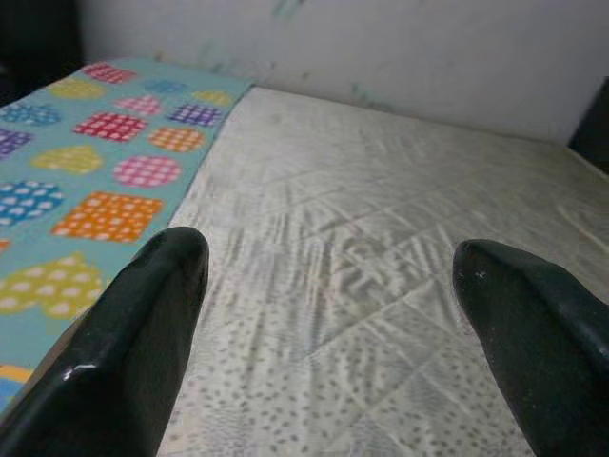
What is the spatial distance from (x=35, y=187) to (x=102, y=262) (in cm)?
23.8

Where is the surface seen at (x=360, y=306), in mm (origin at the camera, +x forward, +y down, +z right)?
(552, 110, 72)

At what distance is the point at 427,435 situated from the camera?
16.14 inches

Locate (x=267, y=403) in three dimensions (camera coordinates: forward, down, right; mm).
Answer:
(409, 185, -44)

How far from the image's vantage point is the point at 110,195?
665 mm

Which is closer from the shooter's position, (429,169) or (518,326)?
(518,326)

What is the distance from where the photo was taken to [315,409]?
41.2cm

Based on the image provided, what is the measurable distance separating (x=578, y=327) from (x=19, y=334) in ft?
1.69

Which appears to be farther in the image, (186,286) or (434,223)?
(434,223)

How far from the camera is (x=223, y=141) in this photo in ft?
3.02

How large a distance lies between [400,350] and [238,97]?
930 mm

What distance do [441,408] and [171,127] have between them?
2.677ft

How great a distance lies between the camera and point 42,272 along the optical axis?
0.50 m

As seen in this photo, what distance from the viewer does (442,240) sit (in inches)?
29.05

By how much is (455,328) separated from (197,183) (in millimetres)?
522

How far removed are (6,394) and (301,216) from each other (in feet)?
1.57

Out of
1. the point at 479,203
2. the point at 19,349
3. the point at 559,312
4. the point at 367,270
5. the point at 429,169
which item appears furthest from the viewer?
the point at 429,169

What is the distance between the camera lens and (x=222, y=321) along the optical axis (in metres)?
0.48

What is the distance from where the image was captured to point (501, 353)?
80 mm

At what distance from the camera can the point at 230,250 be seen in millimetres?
600

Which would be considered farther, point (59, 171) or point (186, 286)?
point (59, 171)

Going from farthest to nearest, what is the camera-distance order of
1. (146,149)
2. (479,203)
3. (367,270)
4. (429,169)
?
1. (429,169)
2. (479,203)
3. (146,149)
4. (367,270)

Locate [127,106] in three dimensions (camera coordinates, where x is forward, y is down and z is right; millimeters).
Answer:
(966, -307, -457)
